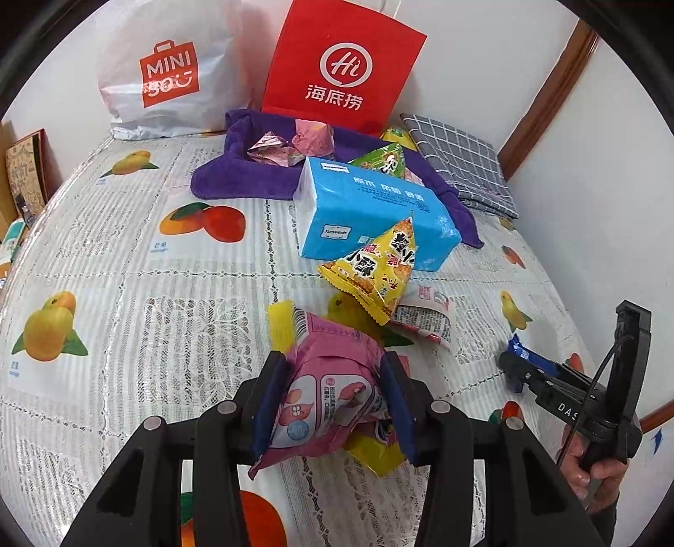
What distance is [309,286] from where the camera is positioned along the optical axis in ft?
0.676

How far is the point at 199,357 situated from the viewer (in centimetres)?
14.3

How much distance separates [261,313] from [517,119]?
0.845 meters

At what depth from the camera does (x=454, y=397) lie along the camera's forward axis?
18.2 centimetres

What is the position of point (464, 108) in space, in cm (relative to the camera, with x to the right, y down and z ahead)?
(32.8, -45.7, 46.3)

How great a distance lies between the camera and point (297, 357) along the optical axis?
0.106 meters

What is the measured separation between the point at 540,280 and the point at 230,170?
1.785 feet

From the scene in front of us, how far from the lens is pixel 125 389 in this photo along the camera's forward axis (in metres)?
0.112

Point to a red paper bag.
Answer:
(341, 67)

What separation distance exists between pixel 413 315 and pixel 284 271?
10.8 cm

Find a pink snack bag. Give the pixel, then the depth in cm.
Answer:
(333,404), 9.2 cm

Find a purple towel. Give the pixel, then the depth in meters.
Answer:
(236, 177), 0.228 meters

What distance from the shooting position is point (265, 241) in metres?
0.221

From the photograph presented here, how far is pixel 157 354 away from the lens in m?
0.133

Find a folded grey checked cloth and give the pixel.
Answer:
(459, 160)

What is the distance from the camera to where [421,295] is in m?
0.214

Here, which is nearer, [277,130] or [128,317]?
[128,317]

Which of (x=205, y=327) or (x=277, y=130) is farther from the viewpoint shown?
(x=277, y=130)

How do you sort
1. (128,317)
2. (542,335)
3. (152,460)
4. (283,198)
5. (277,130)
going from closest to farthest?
(152,460) → (128,317) → (283,198) → (542,335) → (277,130)

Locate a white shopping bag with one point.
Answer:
(169, 76)

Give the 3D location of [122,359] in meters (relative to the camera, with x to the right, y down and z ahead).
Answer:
(-0.134, 0.043, 0.121)

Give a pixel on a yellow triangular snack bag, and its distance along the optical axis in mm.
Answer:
(375, 269), 191 mm

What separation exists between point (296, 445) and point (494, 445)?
70mm
